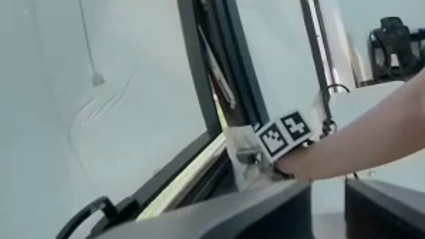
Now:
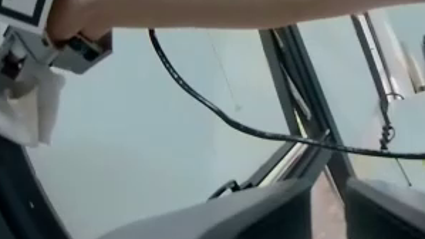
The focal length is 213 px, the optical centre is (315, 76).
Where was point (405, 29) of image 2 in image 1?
[353, 22]
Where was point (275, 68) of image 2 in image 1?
[190, 32]
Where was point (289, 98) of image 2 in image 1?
[206, 77]
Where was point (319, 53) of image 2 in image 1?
[257, 27]
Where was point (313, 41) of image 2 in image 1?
[252, 12]
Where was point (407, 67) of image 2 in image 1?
[350, 60]
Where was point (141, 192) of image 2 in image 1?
out of view
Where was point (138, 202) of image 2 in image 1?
out of view
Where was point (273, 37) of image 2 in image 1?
out of view
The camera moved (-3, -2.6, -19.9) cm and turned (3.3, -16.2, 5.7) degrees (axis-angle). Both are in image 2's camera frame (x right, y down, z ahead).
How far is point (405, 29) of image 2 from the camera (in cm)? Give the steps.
Same point in image 1: (353, 22)
Lens distortion: too large to triangulate
Depth by eye ≈ 315.7 cm
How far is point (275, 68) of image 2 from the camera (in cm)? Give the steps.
Same point in image 1: (190, 32)
Lens distortion: too large to triangulate
Depth by eye ≈ 80.9 cm
